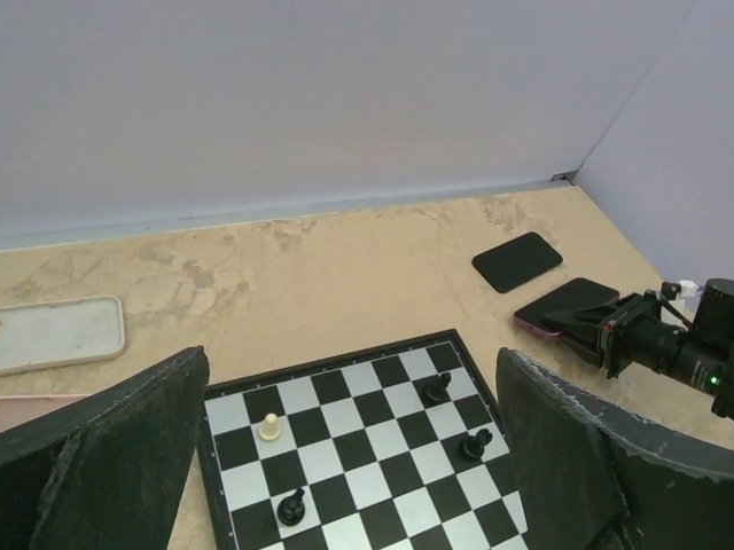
Query: Farther one, pixel (545, 328) or pixel (466, 433)?
Result: pixel (545, 328)
Query: Farther one, pixel (6, 323) or pixel (516, 52)?
Result: pixel (516, 52)
Query: Farther one, pixel (170, 236) or pixel (383, 403)?
Result: pixel (170, 236)
Query: Depth of pixel (33, 179) from the viewer in mm? No need to be exact. Number only.
Result: 544
Query: Quick check: how far is pixel (466, 433) from pixel (383, 403) in mm? No need to be exact. Number only.
Result: 93
